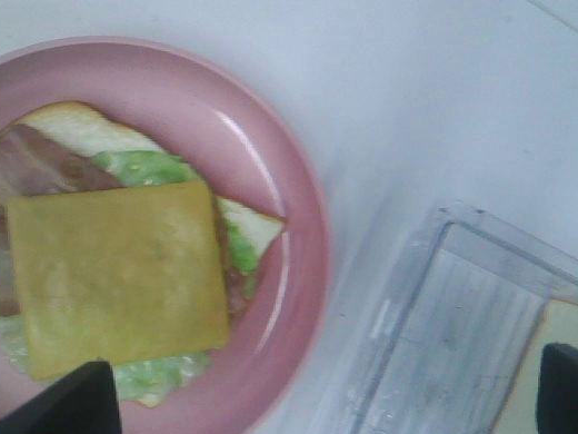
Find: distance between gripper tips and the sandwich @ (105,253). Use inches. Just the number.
6.3
